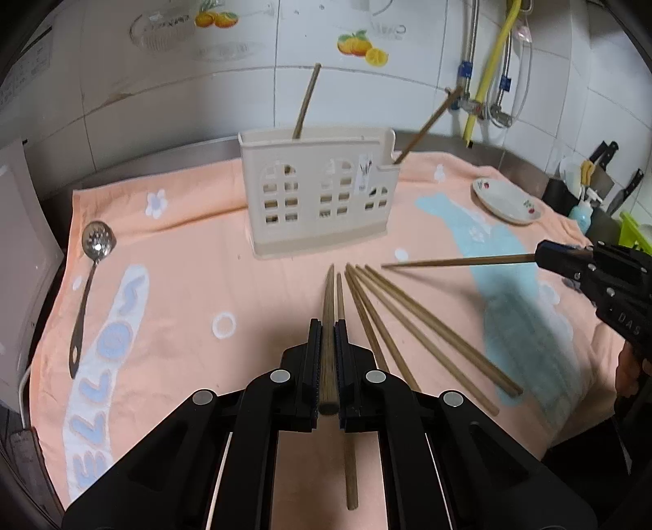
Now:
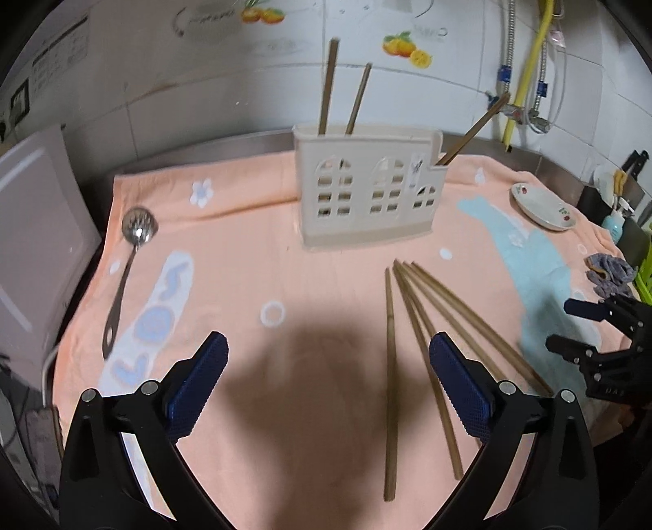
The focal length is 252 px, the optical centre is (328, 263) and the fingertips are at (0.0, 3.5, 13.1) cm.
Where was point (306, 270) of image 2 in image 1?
[257, 279]
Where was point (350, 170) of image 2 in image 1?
[295, 175]
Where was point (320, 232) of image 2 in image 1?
[271, 240]
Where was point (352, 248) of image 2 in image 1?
[304, 254]
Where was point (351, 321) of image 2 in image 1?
[302, 328]
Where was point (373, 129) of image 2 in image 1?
[321, 131]
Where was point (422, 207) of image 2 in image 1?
[375, 208]
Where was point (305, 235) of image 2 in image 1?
[255, 242]
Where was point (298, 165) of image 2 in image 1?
[244, 172]
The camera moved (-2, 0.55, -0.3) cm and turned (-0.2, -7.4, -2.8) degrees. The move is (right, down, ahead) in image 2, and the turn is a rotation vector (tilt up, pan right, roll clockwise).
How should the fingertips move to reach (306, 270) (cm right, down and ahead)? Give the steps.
Match in image 1: (257, 279)
Lens distortion: too large to triangulate
Estimated depth ≈ 28.7 cm
Right of the camera = (x − centre x) × depth / focal length = (306 − 328) × 28.7 / 252 = -2.5 cm
Down from the camera = (y − centre y) × depth / focal length = (270 − 263) × 28.7 / 252 = 0.8 cm
From the fingertips = (right, down, depth) − fingertips = (-2.5, 0.8, 28.7) − (0.0, 3.5, 13.1) = (-2.5, -2.7, 15.6) cm
Between the fingers? no
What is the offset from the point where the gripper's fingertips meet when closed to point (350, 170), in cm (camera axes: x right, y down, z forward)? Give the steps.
Match in image 1: (295, 175)
Lens distortion: too large to triangulate
Estimated depth ≈ 24.7 cm
Right of the camera ≈ 2.2 cm
Down from the camera ≈ -9.7 cm
From the fingertips = (right, down, depth) − fingertips = (2.2, -9.7, 24.7) − (0.0, 3.5, 13.1) = (2.2, -13.2, 11.6) cm
Between the fingers? no
